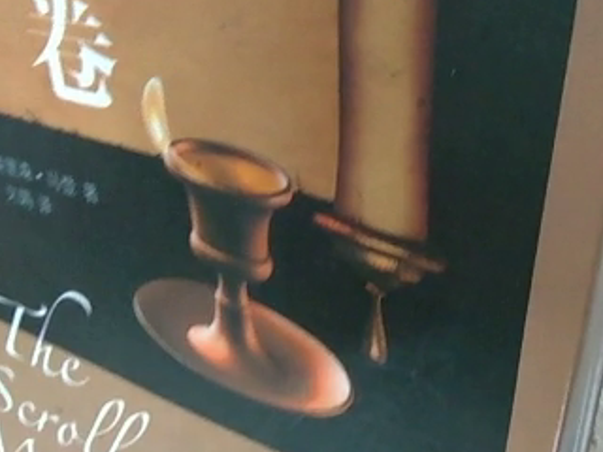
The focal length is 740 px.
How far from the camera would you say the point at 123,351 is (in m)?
0.126

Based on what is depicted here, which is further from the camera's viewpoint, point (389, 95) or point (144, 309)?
point (144, 309)

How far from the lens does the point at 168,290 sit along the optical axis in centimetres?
11.3

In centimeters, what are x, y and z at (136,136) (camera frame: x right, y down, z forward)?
(-2.2, -1.2, 10.4)

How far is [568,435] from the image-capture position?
0.086m

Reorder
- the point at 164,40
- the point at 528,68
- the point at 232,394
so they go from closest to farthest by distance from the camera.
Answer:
the point at 528,68
the point at 164,40
the point at 232,394

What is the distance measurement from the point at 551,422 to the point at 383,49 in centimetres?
4.8

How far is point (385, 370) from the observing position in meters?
0.096

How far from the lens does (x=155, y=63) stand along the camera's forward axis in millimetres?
96

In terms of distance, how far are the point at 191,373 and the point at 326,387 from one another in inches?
1.01

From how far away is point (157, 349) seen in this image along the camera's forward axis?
12.0cm

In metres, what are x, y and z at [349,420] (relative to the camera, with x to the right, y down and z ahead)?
(0.007, 0.027, 0.103)

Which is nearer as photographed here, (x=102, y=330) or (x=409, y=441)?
(x=409, y=441)

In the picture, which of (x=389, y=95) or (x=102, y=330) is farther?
(x=102, y=330)

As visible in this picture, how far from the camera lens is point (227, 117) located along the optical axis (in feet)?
0.307

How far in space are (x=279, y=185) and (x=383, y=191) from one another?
0.57 inches

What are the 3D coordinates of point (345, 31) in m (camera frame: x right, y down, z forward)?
(0.005, -0.021, 0.080)

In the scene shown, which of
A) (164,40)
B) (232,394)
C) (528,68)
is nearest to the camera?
(528,68)

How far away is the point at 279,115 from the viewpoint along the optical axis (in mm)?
89

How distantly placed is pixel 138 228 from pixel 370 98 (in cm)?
4.5

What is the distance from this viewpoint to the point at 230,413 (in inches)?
4.60
